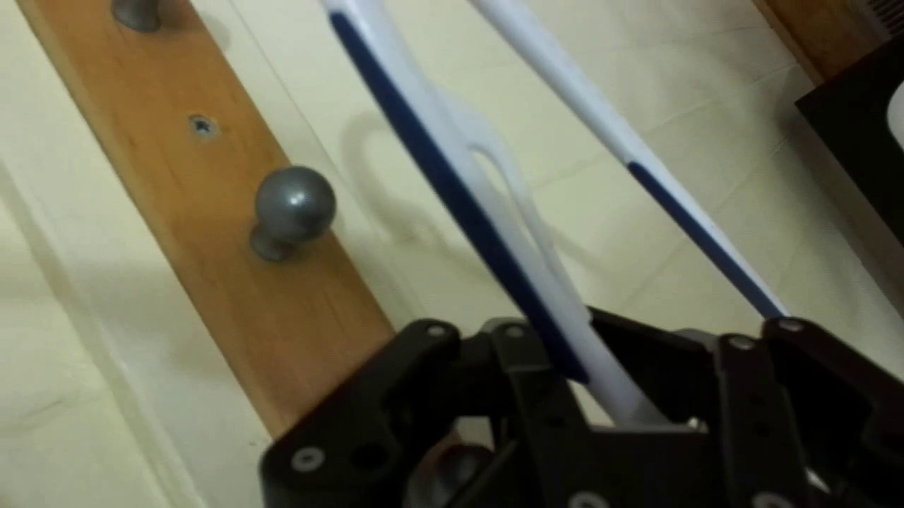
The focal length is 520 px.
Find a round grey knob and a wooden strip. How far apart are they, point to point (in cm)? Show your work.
Round grey knob: at (296, 198), depth ≈ 12.7 cm
Wooden strip: at (293, 318), depth ≈ 14.3 cm
Difference in the image plane ≈ 3.2 cm
Depth difference = 14.3 − 12.7 = 1.6 cm
Total distance = √(difference in the image plane² + depth difference²) = √(3.2² + 1.6²) = 3.6 cm
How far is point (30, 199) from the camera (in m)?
0.13
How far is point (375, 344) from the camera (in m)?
0.15
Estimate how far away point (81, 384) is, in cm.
13.8
